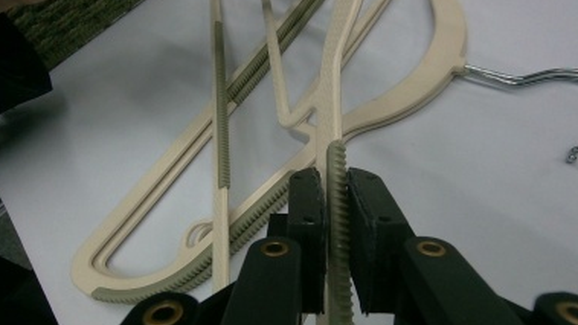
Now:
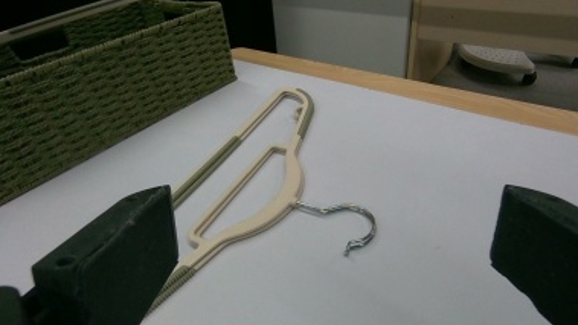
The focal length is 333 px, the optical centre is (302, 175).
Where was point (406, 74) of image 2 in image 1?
out of view
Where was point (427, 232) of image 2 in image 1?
out of view
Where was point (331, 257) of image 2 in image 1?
[542, 163]
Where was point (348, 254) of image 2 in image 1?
[575, 159]
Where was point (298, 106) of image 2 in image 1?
out of view
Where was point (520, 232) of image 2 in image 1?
on the gripper
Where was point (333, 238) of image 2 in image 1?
[538, 130]
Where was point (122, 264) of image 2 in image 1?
on the gripper
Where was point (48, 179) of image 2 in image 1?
[89, 39]
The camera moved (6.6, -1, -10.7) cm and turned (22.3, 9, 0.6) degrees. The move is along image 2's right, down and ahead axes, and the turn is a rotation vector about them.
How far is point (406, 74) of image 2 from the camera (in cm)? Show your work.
In image 1: out of view, so can't triangulate
Estimated depth ≈ 153.8 cm
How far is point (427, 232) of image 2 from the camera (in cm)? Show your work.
In image 1: out of view, so can't triangulate
Estimated depth ≈ 28.0 cm
